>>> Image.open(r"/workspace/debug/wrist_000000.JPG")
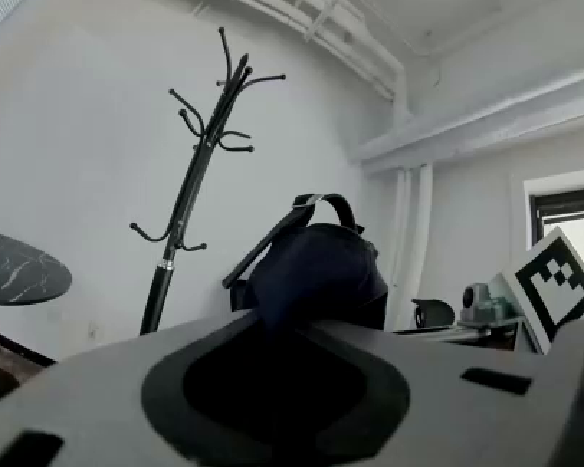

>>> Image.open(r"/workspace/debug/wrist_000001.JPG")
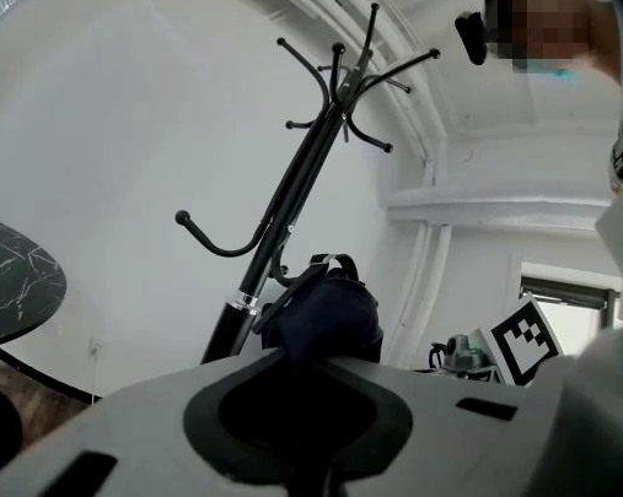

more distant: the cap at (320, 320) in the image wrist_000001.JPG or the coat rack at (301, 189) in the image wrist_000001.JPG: the coat rack
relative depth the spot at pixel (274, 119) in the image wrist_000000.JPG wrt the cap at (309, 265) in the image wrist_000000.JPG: 129 centimetres
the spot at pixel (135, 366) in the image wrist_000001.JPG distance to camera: 53 centimetres
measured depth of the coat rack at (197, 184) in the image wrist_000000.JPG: 57 centimetres
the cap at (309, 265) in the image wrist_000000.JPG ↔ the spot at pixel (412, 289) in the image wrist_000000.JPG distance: 148 centimetres
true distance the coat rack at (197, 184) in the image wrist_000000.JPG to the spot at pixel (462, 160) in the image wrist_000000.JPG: 174 centimetres
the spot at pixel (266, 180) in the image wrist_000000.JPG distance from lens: 138 centimetres
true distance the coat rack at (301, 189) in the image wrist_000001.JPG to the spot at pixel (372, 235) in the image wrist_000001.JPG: 142 centimetres
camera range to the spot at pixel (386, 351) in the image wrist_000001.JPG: 126 centimetres
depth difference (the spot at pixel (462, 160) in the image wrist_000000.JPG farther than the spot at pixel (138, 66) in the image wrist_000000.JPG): 39 centimetres
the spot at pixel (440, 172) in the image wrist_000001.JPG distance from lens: 133 centimetres
